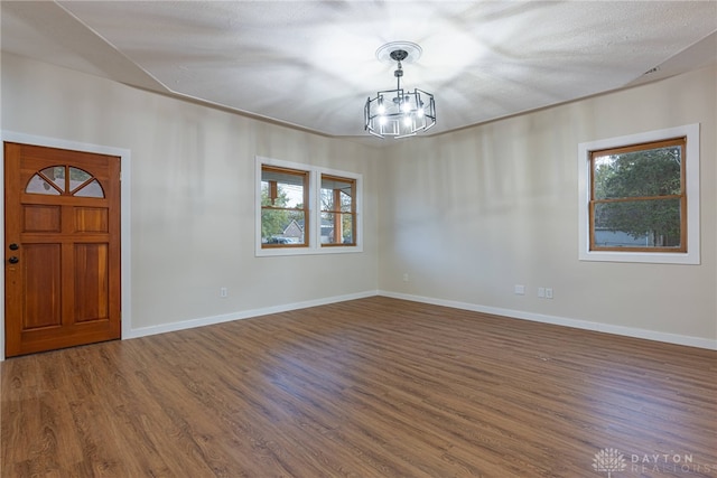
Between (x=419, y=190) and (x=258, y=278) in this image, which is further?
(x=419, y=190)

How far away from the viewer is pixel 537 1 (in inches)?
90.4

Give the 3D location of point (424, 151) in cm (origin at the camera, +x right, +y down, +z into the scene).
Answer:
(111, -147, 594)

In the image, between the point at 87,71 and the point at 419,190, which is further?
the point at 419,190

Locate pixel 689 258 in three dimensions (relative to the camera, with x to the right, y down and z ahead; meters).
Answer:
(3.35, 0.19, 3.56)

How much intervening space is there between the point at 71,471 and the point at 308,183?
14.8 feet

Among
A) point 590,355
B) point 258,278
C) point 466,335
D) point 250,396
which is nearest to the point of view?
point 250,396

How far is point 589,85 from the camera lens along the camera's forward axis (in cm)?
363

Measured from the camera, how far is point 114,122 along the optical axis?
3.84 m

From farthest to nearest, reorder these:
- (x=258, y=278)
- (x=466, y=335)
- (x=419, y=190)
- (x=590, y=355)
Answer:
(x=419, y=190), (x=258, y=278), (x=466, y=335), (x=590, y=355)

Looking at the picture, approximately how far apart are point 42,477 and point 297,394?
137 cm

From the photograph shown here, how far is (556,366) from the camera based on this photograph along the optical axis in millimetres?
3025

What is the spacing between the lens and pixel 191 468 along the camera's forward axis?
5.68ft

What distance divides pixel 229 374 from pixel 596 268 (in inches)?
164

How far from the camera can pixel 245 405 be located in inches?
93.1

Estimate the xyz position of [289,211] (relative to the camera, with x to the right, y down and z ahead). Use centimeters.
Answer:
(-107, -44, 548)

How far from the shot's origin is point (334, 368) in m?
3.03

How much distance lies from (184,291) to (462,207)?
4058 millimetres

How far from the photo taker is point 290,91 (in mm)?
3719

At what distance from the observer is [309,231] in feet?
18.6

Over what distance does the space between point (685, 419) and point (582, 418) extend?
2.02ft

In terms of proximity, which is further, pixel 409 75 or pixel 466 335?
pixel 466 335

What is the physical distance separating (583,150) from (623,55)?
4.63ft
